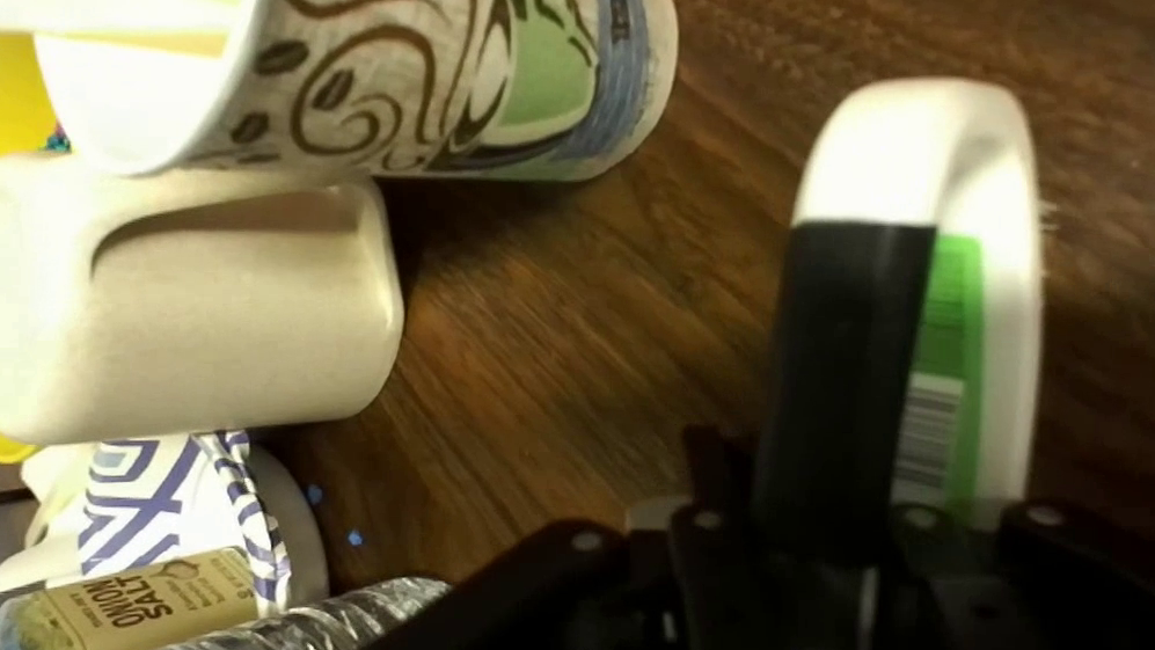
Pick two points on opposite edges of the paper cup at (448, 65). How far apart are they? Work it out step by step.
True size ~ 13.4 cm
Opposite edges: (42, 65), (674, 65)
Size in pixels = 674 - 42 = 632 px
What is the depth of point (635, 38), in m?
0.194
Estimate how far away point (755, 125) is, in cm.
19.7
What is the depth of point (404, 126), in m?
0.159
